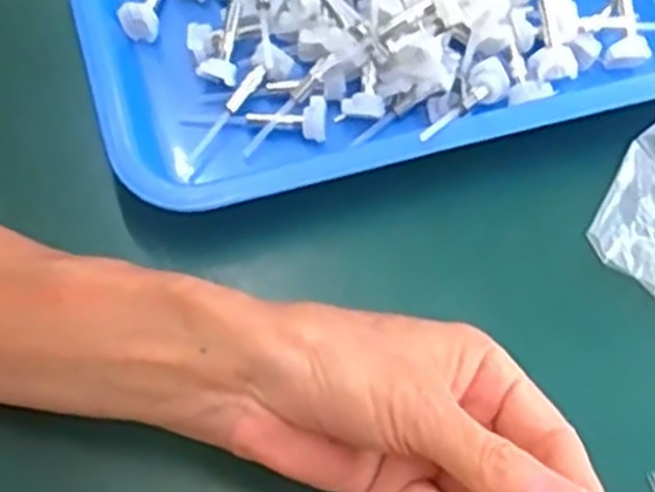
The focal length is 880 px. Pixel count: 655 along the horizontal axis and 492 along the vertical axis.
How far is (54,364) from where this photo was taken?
29.7cm

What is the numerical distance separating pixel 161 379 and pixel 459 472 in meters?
0.10

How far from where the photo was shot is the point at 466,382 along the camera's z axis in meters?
0.29

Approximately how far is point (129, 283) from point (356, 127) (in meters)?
0.14

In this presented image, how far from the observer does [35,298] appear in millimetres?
299

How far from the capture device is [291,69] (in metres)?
0.40

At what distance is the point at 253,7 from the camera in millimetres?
407

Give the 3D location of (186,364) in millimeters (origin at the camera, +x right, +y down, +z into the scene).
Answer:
(-46, 39, 284)

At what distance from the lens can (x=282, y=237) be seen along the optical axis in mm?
379

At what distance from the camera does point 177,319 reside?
28.6 cm

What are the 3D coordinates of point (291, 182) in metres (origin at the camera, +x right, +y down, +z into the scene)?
(-0.015, -0.025, 0.357)

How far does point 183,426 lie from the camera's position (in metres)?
0.29

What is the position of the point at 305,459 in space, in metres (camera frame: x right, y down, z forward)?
(-0.007, 0.070, 0.284)

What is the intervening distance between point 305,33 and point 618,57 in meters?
0.14

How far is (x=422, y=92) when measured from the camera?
0.39 metres

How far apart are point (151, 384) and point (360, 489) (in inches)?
3.12
